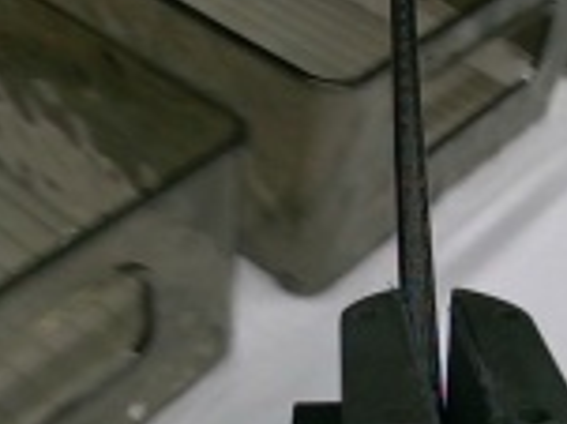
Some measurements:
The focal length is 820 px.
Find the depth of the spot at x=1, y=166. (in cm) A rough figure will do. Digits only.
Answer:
28
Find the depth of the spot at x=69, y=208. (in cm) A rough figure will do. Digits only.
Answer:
26
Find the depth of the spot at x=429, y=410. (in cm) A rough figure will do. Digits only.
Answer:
8
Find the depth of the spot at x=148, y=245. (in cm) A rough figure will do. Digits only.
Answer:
17
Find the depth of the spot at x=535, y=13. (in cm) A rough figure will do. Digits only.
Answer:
26
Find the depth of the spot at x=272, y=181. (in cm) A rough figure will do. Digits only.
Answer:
23
